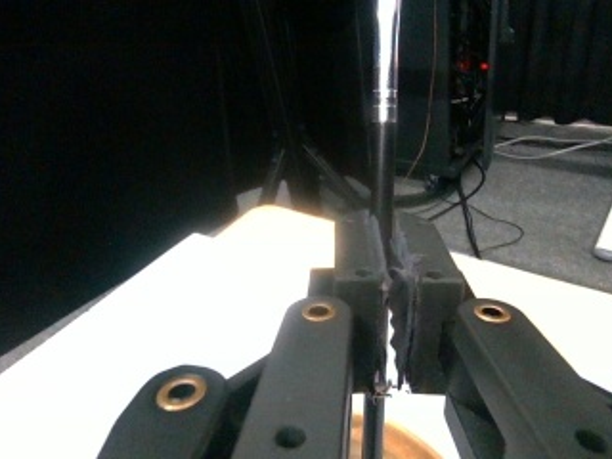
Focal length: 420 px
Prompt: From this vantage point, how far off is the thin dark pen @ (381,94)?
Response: 8.2 cm

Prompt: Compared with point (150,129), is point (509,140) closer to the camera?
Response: No

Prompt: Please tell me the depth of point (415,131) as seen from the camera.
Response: 139.3 cm

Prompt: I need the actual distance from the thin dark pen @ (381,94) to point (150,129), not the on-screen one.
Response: 110.5 cm

